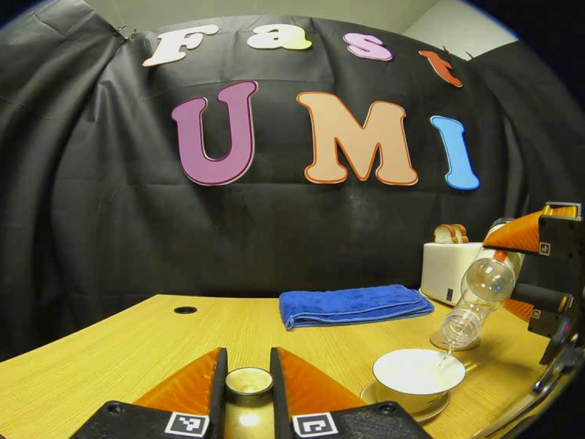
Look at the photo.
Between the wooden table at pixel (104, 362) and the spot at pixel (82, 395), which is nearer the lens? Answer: the spot at pixel (82, 395)
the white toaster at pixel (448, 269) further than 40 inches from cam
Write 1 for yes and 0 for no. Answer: 0
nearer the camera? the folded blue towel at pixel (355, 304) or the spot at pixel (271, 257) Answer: the folded blue towel at pixel (355, 304)
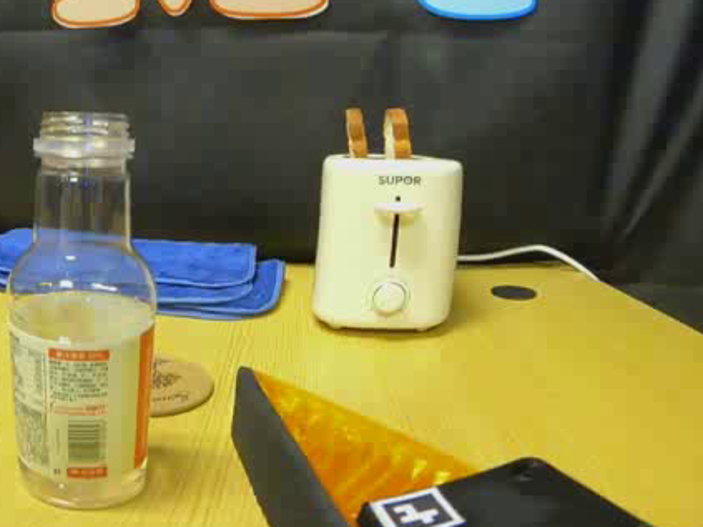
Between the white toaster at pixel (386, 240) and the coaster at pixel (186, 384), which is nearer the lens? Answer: the coaster
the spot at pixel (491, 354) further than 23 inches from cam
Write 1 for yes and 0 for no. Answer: 0
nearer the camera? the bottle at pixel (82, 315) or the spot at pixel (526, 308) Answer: the bottle at pixel (82, 315)
